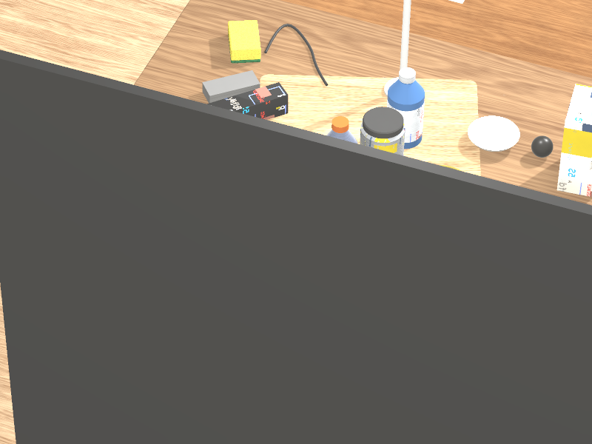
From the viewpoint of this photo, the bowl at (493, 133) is 4.5 m away.
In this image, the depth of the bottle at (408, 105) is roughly 4.4 m.
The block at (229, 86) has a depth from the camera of 4.6 m.
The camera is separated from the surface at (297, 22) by 4.8 m.
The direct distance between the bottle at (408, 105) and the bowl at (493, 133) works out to 0.2 m.
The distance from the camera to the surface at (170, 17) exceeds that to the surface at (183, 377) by 2.0 m.
